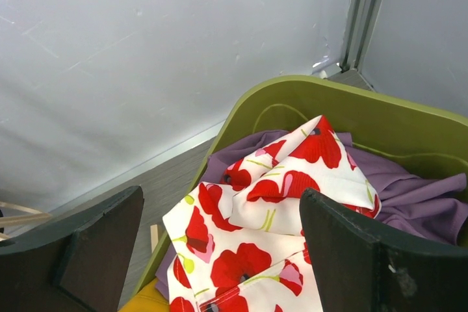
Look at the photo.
The lateral shift required before the jaws line up with the green bin located at [441, 145] is twenty-three centimetres to the right.
The floral cloth located at [240, 269] is positioned to the gripper's right.
Looking through the camera, the green bin located at [441, 145] is about thirty centimetres away.
The range from the camera to the floral cloth located at [240, 269] is twenty-five centimetres.
